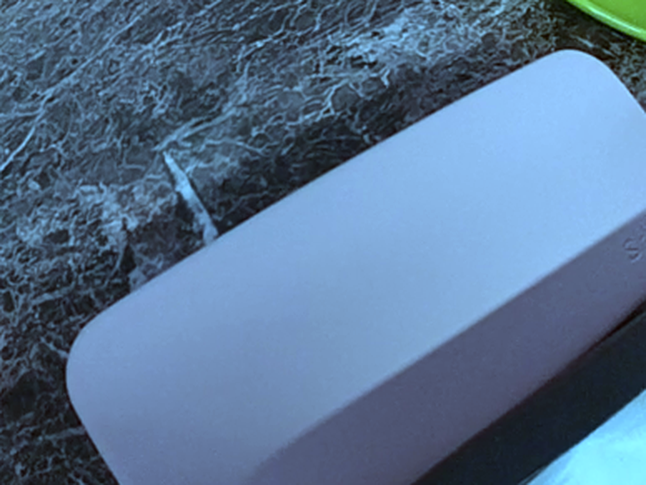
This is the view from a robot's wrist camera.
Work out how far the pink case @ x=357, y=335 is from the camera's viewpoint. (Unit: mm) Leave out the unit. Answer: 117
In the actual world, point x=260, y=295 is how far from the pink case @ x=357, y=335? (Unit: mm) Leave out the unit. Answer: 22
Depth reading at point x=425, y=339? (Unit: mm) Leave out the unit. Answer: 117
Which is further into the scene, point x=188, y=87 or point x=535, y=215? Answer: point x=188, y=87
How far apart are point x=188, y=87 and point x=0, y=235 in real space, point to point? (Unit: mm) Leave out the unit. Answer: 70
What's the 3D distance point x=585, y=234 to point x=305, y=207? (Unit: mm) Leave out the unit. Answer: 67
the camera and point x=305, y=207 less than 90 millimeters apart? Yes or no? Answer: no
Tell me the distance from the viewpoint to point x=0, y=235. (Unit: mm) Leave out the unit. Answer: 147
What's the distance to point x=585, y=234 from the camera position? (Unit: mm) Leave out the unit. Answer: 127
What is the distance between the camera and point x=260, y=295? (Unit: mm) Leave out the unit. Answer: 118
